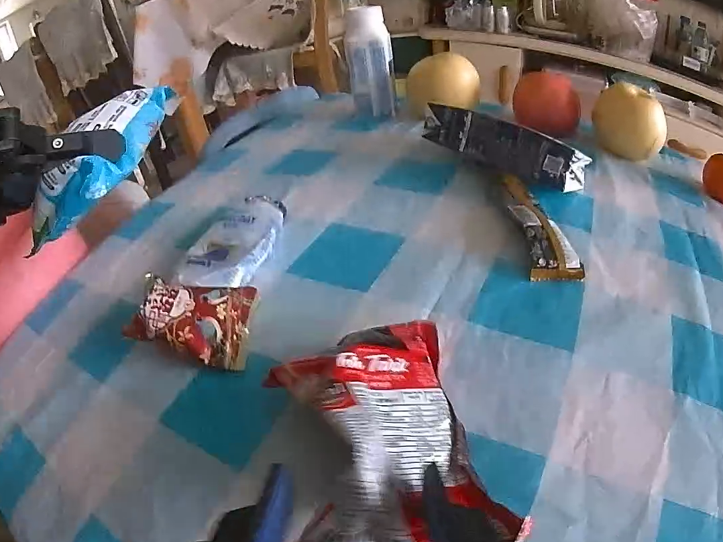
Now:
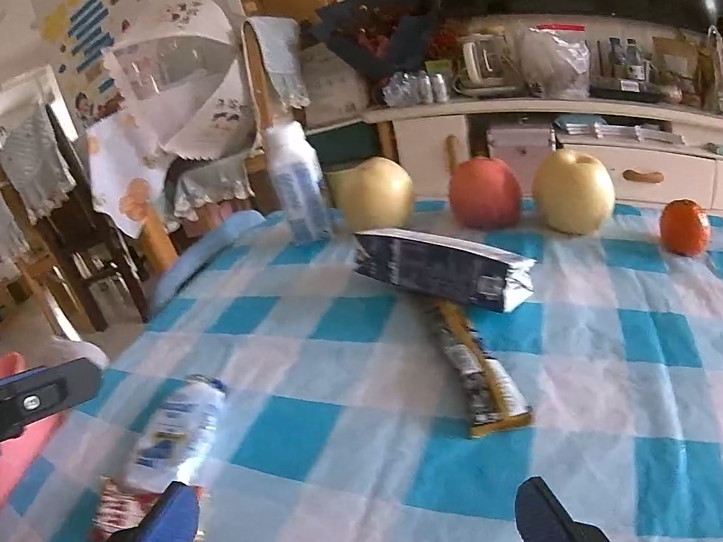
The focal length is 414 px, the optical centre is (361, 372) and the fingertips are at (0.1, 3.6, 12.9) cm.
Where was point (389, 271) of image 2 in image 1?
[458, 140]
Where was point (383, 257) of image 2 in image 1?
[454, 127]
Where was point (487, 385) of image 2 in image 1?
[547, 236]
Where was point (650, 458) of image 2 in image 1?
[684, 335]
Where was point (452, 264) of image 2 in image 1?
[520, 141]
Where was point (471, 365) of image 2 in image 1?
[532, 219]
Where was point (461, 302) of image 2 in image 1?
[524, 176]
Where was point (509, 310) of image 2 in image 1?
[567, 191]
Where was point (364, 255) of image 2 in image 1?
[435, 123]
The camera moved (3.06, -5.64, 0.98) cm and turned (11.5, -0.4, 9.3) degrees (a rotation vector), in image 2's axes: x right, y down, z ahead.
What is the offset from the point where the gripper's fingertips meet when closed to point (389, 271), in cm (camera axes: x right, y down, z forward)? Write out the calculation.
Match in image 1: (458, 140)
Lens distortion: too large to triangulate
Depth by eye ≈ 29.9 cm
Right of the camera = (x - centre x) × depth / focal length = (389 - 361) × 29.9 / 414 = 2.0 cm
Down from the camera = (y - centre y) × depth / focal length = (271 - 372) × 29.9 / 414 = -7.3 cm
From the fingertips = (right, down, depth) - fingertips = (2.0, -7.3, 29.9) - (0.1, 3.6, 12.9) = (1.9, -10.9, 17.0) cm
Between the fingers? no
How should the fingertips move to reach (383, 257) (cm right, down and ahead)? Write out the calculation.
Match in image 1: (454, 127)
Lens distortion: too large to triangulate
Depth by eye ≈ 29.7 cm
Right of the camera ≈ 1.7 cm
Down from the camera ≈ -8.4 cm
From the fingertips = (right, down, depth) - fingertips = (1.7, -8.4, 29.7) - (0.1, 3.6, 12.9) = (1.6, -12.0, 16.8) cm
Between the fingers? no
